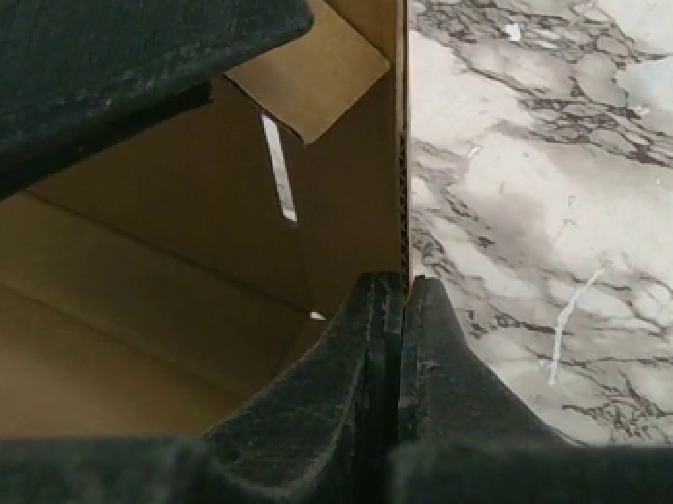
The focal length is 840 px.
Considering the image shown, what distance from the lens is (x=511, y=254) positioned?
24.5 cm

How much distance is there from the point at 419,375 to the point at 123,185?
0.149 m

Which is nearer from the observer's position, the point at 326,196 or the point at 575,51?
the point at 326,196

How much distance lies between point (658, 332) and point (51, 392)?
16.2 cm

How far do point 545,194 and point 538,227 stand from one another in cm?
1.3

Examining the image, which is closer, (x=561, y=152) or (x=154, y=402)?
(x=154, y=402)

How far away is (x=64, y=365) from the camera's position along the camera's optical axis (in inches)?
9.18

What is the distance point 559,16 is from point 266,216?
15.4 centimetres

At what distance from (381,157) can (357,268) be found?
4.4 cm

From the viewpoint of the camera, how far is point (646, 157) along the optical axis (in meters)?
0.259

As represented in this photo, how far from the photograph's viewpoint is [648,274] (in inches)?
9.32

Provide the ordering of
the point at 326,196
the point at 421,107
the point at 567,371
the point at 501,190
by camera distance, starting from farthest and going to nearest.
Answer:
the point at 421,107, the point at 501,190, the point at 567,371, the point at 326,196

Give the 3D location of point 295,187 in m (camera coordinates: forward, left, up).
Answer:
(0.175, 0.008, 0.014)

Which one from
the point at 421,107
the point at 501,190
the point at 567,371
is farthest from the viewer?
the point at 421,107

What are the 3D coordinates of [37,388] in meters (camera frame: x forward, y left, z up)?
(0.230, 0.076, -0.035)

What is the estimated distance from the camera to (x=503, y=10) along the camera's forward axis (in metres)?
0.299

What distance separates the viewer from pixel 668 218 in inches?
9.69

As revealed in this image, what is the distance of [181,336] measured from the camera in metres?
0.234

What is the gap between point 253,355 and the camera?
22.9 centimetres

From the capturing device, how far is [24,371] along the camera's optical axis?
233 mm

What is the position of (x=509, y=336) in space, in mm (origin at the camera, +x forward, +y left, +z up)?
(231, -48, -23)

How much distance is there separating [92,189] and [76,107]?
15.8 cm

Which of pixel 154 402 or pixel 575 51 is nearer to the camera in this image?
pixel 154 402
